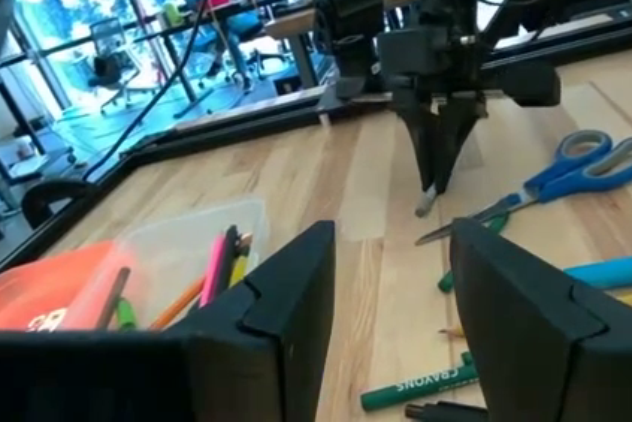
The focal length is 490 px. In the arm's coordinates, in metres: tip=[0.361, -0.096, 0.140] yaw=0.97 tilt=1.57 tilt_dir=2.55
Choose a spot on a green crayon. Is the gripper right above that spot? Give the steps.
Green crayon: pixel (416, 383)
Where the gripper would land: below the picture
Gap right in the picture: about -0.013 m
Gap up in the picture: about 0.093 m
Picture right, in the arm's axes = (cos(yaw), sin(yaw)) = (cos(0.97), sin(0.97)) = (0.565, 0.825)
Picture up, in the arm's axes = (-sin(yaw), cos(yaw)) = (-0.825, 0.565)
Move = gap right * picture right + gap up * picture up = -0.013 * (0.565, 0.825) + 0.093 * (-0.825, 0.565) = (-0.084, 0.042) m
New position = tip + move = (0.361, -0.096) + (-0.084, 0.042) = (0.277, -0.054) m
Length of the move = sqrt((-0.084)^2 + 0.042^2) = 0.094 m
Lined up (within 0.02 m)? 0.094 >= 0.02, so no
